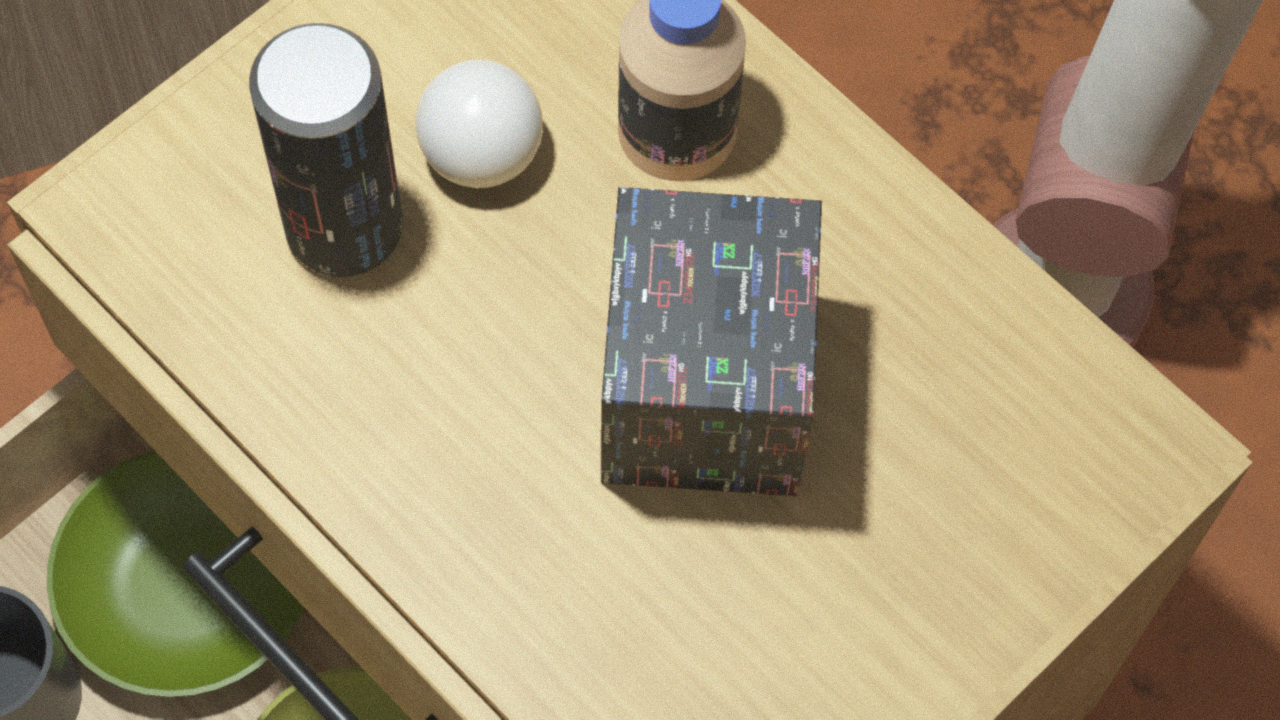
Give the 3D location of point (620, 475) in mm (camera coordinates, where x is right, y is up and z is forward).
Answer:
(-8, -49, 1059)

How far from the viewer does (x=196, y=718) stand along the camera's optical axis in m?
1.267

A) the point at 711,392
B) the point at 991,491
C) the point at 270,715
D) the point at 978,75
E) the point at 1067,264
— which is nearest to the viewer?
the point at 711,392

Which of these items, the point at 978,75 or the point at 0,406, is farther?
the point at 978,75

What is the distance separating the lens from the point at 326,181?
1.022 metres

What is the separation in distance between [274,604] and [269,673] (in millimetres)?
35

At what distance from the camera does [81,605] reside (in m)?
1.276

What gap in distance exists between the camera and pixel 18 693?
1.267 m

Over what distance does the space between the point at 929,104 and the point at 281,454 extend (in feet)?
2.092

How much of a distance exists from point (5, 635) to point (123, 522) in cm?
8.3

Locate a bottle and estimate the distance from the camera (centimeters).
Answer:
(679,86), 105.8 centimeters

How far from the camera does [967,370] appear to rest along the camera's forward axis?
3.589 ft

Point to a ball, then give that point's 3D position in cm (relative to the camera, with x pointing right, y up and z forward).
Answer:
(479, 123), at (-7.0, 10.3, 108.0)

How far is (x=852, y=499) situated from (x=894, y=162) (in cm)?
16.7

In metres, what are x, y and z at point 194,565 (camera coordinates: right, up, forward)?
(-0.199, -0.092, 1.112)

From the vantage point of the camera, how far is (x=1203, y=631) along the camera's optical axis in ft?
4.699

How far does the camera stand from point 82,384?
1.250m

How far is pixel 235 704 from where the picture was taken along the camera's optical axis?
127.0cm

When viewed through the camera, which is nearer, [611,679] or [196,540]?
[611,679]
